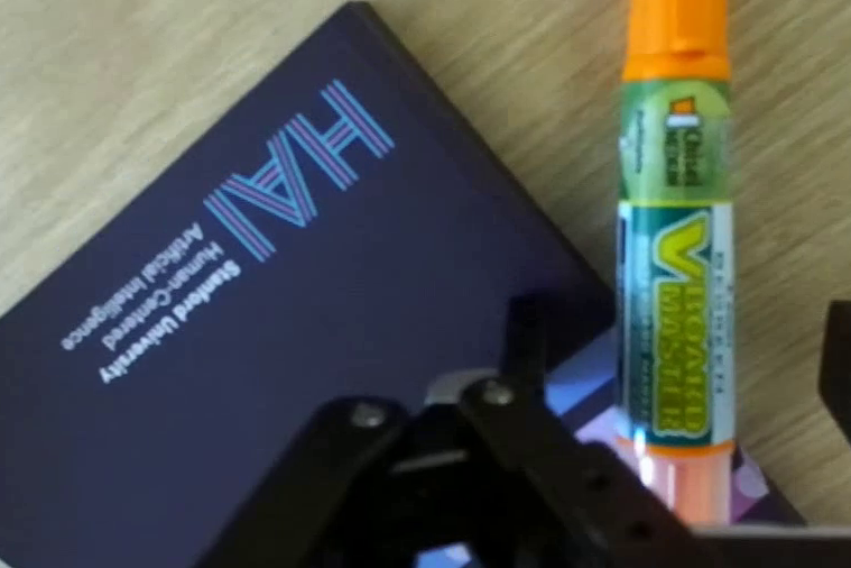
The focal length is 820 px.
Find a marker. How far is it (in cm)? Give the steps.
Position in the image: (675, 207)
Edges: (620, 200), (730, 200)
Size in pixels = 730 - 620 = 110 px
Real size: about 1.9 cm
Distance = focal length * real size / size in pixels = 820 * 1.9 / 110 = 14.2 cm
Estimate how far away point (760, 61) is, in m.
0.16
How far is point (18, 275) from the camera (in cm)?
17.2
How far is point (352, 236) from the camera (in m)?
0.16
